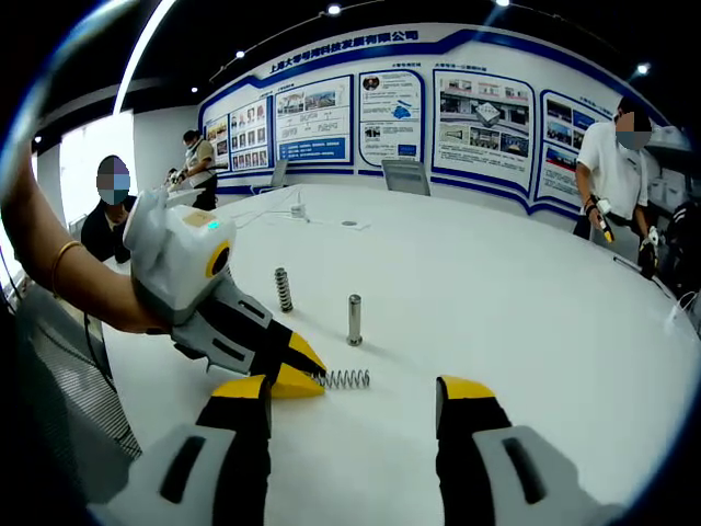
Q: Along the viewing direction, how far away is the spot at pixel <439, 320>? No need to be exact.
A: 11 inches.
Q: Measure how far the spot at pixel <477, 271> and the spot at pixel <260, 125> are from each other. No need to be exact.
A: 135 inches.
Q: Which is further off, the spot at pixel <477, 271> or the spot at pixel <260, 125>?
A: The spot at pixel <260, 125>.
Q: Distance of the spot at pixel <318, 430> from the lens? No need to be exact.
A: 6 inches.
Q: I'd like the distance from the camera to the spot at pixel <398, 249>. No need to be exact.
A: 18 inches.
